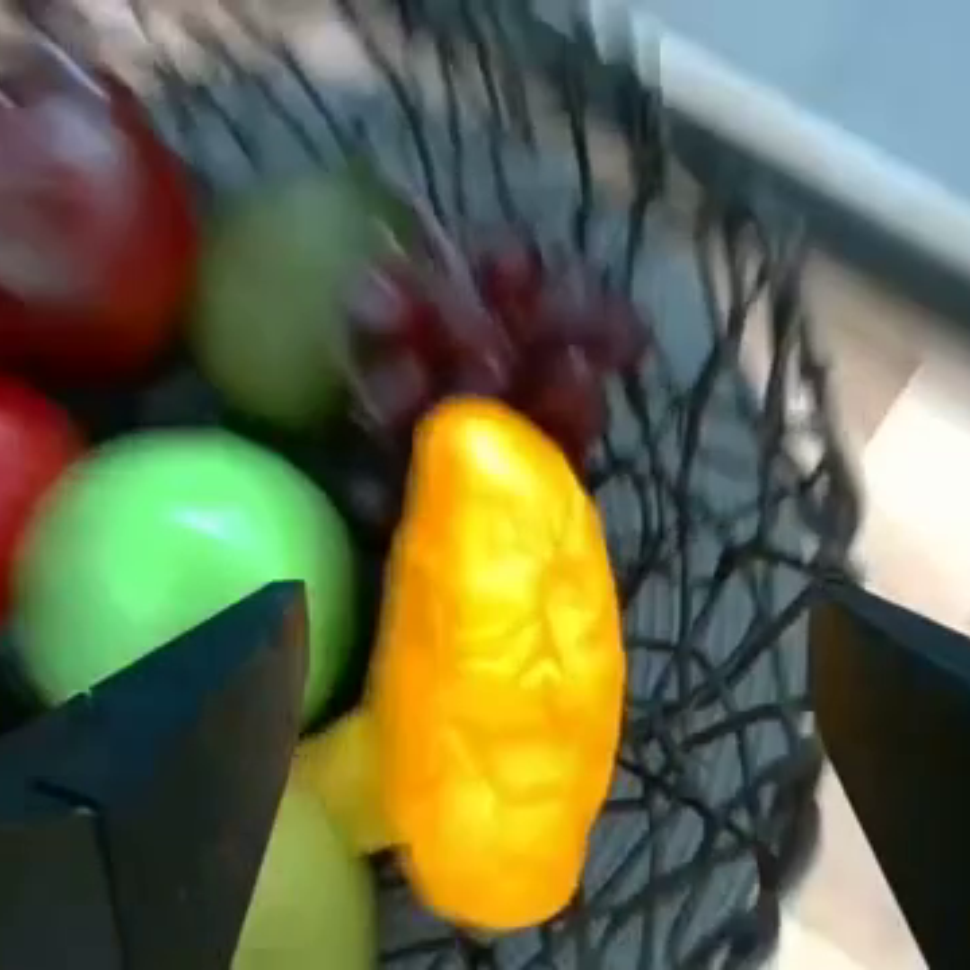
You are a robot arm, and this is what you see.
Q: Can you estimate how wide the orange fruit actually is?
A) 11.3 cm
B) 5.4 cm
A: B) 5.4 cm
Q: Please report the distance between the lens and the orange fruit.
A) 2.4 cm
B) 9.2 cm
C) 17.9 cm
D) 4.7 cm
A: C) 17.9 cm
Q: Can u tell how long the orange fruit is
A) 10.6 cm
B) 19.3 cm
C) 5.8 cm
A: A) 10.6 cm
